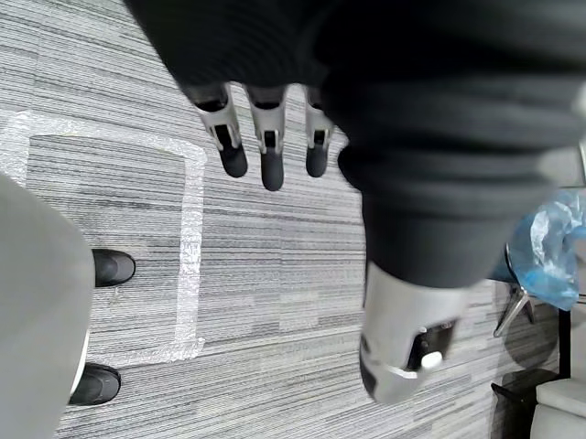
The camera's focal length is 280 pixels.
Give the depth of the surface at (120,221) relative to the camera. -> Looks like 19.9 inches.
How far is the surface at (361,226) from me, looking through this camera? -> Estimated at 31.5 inches.
Does the surface at (238,41) or the surface at (206,390) sit farther from the camera? -> The surface at (206,390) is more distant.
Is it the case that the surface at (281,55) lies farther from the camera than the surface at (242,224)? (Y/N) -> N
i need the depth for the surface at (33,67) -> The depth is 17.7 inches.
Using depth, how far is the surface at (281,55) from the surface at (238,41)? -> They're about 0.4 inches apart.
